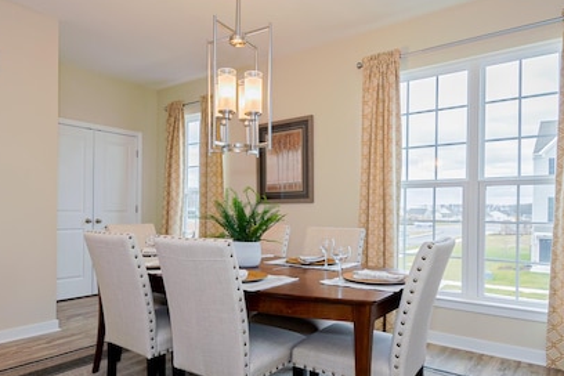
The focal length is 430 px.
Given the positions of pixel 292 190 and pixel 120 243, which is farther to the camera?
pixel 292 190

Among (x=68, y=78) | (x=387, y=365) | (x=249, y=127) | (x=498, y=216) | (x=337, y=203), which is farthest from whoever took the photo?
(x=68, y=78)

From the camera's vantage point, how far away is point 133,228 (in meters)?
3.43

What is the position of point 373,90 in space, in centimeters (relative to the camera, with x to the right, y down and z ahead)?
(81, -86, 378)

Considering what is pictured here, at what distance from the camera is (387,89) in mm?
3690

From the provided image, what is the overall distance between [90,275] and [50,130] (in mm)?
2154

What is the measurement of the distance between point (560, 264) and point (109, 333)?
2.87m

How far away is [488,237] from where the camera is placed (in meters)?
3.37

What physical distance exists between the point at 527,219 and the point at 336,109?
1.85m

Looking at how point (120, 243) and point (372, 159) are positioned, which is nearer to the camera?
point (120, 243)

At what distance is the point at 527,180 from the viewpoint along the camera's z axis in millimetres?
3210

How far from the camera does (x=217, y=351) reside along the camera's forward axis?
182 centimetres

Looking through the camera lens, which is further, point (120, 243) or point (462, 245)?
point (462, 245)

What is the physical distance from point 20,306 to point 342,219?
9.44 ft

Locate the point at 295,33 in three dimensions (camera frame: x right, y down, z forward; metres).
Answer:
(0.12, -1.44, 4.02)

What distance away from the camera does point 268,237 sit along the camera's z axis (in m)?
3.63

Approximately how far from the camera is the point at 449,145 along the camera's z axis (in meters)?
3.58

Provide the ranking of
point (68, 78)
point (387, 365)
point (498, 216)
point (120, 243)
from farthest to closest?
point (68, 78), point (498, 216), point (120, 243), point (387, 365)

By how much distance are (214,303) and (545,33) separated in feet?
9.76

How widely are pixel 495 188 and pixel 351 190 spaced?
1.19 m

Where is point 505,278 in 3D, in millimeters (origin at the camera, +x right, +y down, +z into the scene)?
(1703, 692, 3292)

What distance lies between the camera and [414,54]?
366cm

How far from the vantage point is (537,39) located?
3.11 meters
